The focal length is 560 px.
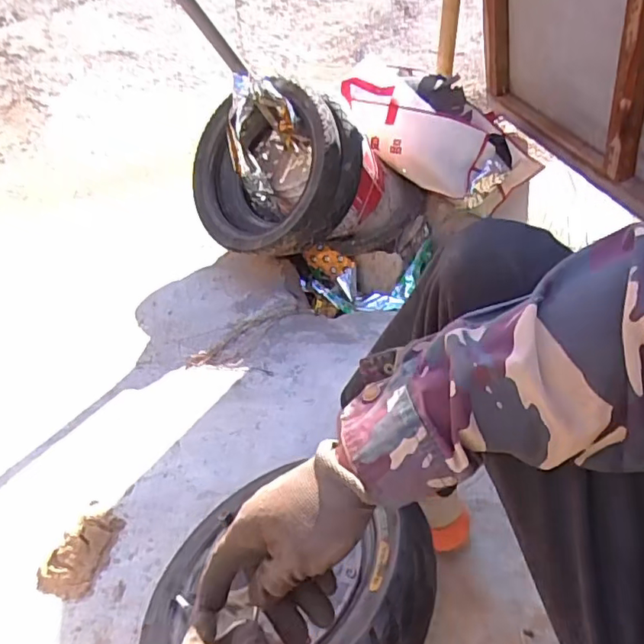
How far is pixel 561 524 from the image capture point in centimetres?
41.6

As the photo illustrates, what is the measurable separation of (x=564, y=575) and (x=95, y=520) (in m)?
0.70

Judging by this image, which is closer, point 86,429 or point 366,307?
point 86,429

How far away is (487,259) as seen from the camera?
1.482 ft

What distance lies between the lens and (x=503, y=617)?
28.96 inches

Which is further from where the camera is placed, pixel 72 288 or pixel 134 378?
pixel 72 288

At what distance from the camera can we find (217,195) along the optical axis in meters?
1.34

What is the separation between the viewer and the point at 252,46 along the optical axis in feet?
8.22

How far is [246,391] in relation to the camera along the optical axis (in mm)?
1074

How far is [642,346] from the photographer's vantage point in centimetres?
32.1

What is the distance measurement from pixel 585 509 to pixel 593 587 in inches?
2.09

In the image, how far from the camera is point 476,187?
4.676ft

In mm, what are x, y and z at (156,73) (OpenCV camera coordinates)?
(-694, -1038, 2352)

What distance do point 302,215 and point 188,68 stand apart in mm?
1543

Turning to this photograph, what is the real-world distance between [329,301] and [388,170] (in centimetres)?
43.1

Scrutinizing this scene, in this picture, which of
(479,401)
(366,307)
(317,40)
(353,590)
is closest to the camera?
(479,401)

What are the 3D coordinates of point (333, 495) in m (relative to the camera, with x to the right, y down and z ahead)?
(0.007, 0.117, 0.380)

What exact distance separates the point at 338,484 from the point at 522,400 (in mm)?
133

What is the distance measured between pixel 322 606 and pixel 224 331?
850mm

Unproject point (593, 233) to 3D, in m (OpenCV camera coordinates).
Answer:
(0.746, -0.242, 1.547)

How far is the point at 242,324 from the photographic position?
1232 millimetres

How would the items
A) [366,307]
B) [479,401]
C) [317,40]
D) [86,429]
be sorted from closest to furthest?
[479,401]
[86,429]
[366,307]
[317,40]

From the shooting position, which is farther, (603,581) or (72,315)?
(72,315)
